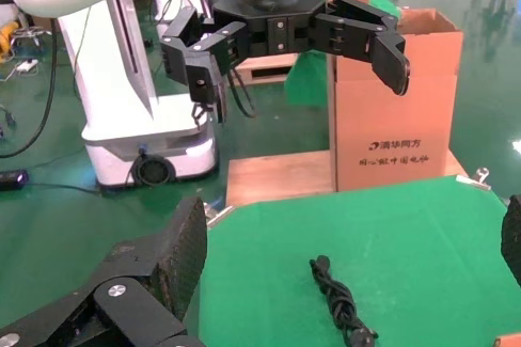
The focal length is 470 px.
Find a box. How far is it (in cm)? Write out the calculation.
Location: (389, 128)
Endpoints: (332, 101), (454, 98)
Span in pixels = sqrt((454 - 332)^2 + (101 - 98)^2) = 122 px
Real span ≈ 41.1 cm
Depth = focal length * real span / span in pixels = 470 * 41.1 / 122 = 158.3 cm
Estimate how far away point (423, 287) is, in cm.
75.0
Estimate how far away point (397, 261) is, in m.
0.805
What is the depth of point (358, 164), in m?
1.703
